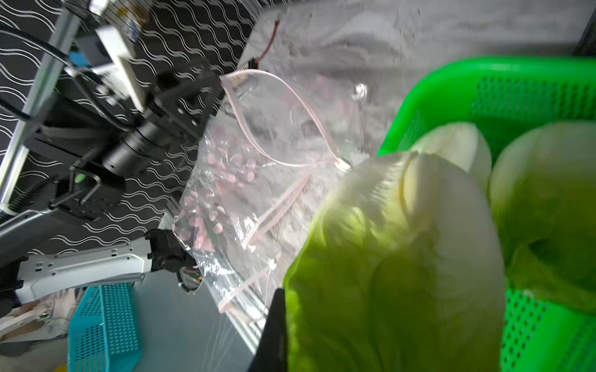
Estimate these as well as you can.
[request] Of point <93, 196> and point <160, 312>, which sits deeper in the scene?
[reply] point <160, 312>
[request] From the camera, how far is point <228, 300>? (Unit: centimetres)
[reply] Depth: 45.0cm.
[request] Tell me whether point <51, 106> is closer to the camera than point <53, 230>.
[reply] yep
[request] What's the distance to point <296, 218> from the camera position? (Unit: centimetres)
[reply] Somewhere near 45.9cm.
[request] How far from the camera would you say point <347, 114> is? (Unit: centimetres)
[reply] It's 44.8cm away.
